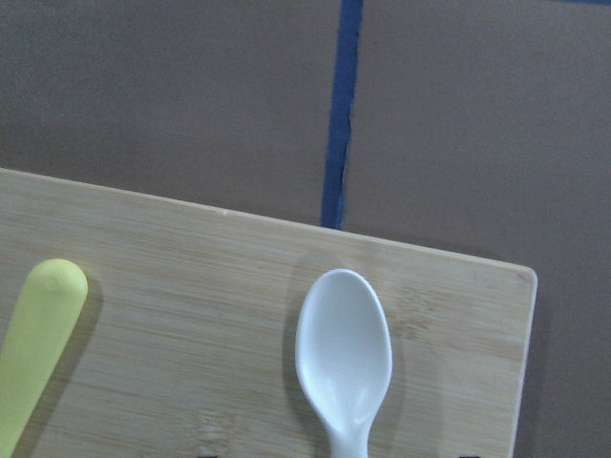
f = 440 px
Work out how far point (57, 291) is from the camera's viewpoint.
159 millimeters
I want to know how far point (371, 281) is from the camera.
164 millimeters
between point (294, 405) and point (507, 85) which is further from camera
Point (507, 85)
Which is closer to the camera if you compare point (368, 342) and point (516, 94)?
Point (368, 342)
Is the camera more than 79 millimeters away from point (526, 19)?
Yep
